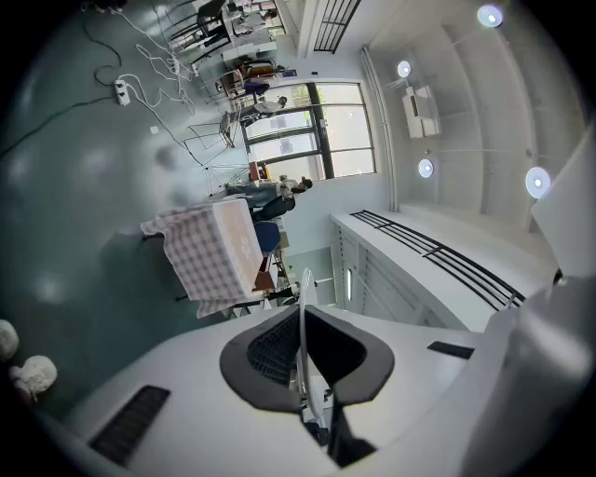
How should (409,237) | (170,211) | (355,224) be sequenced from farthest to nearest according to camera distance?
1. (355,224)
2. (409,237)
3. (170,211)

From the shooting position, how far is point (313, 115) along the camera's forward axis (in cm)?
361.0

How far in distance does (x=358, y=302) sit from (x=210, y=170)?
15.188 ft

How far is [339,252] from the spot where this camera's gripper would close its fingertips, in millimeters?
5261

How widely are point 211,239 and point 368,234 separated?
2745 mm

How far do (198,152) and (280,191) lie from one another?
134.2 cm

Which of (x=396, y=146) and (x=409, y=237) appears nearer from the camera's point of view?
(x=409, y=237)

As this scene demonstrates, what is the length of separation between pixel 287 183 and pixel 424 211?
3.934 meters

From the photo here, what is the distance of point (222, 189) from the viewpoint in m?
2.115

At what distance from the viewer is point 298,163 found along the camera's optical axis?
4.187 metres

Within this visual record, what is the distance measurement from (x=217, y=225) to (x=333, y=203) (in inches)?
167.92

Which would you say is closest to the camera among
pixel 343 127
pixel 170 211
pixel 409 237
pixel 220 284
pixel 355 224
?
pixel 170 211

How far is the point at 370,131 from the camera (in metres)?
3.900

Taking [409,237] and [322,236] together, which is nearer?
[409,237]

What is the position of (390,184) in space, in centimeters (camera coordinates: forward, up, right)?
(414.6, 178.4, 311.6)

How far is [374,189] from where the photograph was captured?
14.475 feet

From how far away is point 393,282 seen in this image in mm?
2174

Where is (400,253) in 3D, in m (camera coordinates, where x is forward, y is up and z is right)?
(1.869, -0.257, 1.552)

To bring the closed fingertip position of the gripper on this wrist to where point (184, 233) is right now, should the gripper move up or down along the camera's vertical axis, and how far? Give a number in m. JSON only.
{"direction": "up", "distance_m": 0.074}

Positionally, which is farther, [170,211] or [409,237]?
[409,237]

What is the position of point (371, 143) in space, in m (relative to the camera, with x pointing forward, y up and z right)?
(4.074, 3.264, 2.509)

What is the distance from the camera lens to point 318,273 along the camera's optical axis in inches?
213.01

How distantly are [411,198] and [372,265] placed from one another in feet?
11.472

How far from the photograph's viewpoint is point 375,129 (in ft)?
11.865

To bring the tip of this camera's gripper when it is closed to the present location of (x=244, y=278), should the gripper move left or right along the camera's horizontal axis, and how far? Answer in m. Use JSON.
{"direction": "left", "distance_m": 0.349}

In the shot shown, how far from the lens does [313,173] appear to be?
4.334m

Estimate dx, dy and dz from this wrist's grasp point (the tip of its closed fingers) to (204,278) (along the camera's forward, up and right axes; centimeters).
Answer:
(61.4, -19.0, -57.0)
